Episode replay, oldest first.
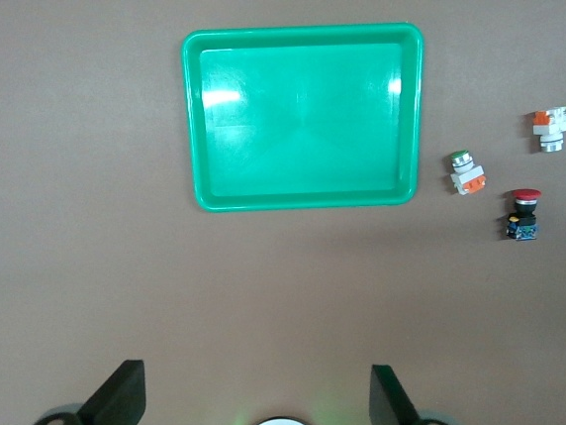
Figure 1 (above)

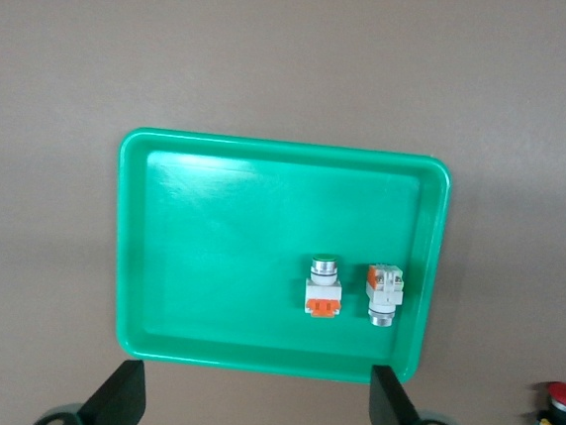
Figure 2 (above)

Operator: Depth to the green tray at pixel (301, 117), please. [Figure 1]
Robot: 0.575 meters.
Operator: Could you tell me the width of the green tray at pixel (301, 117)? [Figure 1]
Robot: 0.336 meters.
